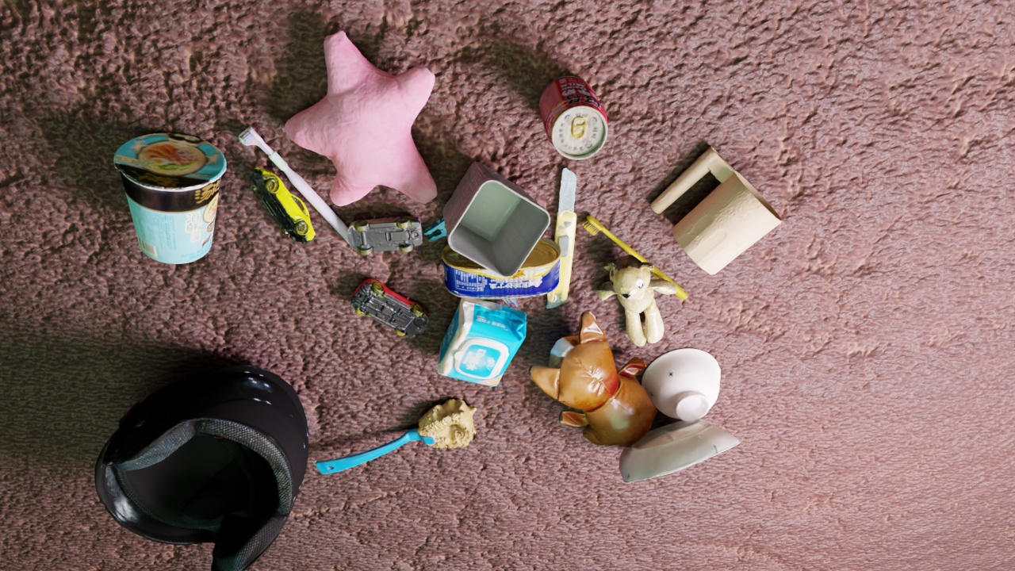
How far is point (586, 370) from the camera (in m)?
0.94
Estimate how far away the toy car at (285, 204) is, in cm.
86.0
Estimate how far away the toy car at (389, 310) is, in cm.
95.9
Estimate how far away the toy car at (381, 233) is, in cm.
89.3
